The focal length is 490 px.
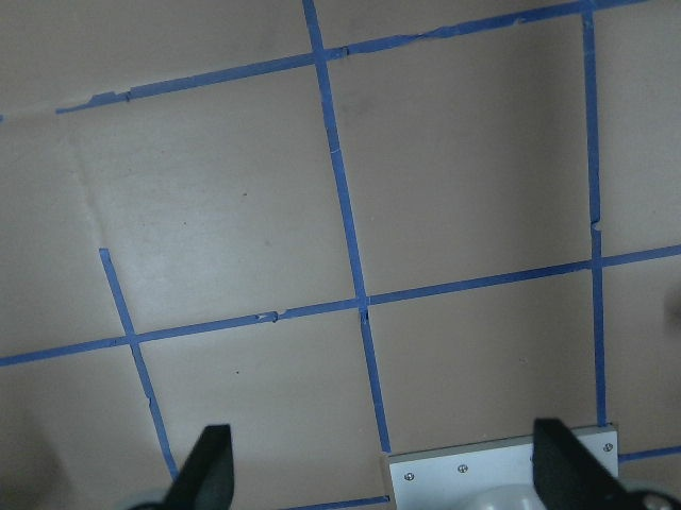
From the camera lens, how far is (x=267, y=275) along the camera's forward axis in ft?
1.65

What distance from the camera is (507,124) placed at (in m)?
0.46

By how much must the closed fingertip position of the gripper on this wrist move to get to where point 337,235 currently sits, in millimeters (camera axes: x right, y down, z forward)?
(-17, -77, 332)

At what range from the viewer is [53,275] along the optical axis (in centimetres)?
50.6

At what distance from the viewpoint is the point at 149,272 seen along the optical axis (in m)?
0.50

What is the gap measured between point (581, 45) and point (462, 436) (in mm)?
417

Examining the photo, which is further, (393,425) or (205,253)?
(393,425)

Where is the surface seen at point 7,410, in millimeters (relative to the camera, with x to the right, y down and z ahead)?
(-376, 175, 552)

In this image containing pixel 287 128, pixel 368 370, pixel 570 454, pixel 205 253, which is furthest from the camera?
pixel 368 370

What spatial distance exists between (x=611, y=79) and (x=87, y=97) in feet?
1.57

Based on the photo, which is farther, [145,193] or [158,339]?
[158,339]

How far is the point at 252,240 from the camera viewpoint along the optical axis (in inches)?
19.45

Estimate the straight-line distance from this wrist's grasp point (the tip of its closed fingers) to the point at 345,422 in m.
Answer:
0.41

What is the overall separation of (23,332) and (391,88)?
0.46m

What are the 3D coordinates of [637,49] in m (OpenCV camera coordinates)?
(0.264, -0.185, 0.441)

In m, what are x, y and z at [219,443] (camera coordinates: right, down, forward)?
(-0.033, 0.051, 0.133)

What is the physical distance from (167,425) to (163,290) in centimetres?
16.3

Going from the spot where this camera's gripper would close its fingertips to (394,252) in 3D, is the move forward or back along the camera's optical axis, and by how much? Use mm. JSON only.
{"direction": "forward", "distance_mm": 336}

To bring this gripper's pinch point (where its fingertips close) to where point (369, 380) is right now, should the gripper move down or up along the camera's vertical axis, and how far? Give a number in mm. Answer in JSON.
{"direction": "down", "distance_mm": 79}

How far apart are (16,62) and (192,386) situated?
1.177 ft

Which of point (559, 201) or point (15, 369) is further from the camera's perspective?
point (15, 369)

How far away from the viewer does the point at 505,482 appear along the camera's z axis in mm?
564

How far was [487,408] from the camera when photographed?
54.7 cm

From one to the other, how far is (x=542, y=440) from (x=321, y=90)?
38.2 centimetres

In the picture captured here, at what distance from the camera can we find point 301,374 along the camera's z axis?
1.760 ft

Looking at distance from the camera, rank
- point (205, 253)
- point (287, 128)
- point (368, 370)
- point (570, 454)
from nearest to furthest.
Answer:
point (570, 454) < point (287, 128) < point (205, 253) < point (368, 370)

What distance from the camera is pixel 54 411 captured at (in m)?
0.55
